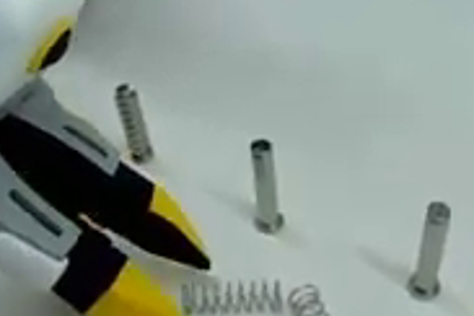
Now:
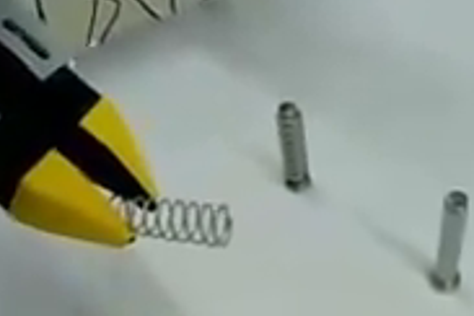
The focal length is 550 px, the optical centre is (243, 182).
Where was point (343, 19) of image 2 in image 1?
[194, 13]
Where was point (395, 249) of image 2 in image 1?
[226, 203]
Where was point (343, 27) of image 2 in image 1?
[194, 20]
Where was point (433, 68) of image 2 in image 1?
[273, 48]
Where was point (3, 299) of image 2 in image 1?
out of view
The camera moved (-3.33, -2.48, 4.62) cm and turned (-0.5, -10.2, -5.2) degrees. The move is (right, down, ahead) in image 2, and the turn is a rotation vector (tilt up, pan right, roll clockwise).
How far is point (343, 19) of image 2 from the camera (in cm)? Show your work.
Same point in image 1: (194, 13)
Lens distortion: too large to triangulate
Estimated depth: about 52.5 cm
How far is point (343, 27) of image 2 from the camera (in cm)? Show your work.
Same point in image 1: (194, 20)
Lens distortion: too large to triangulate
Estimated depth: about 51.4 cm
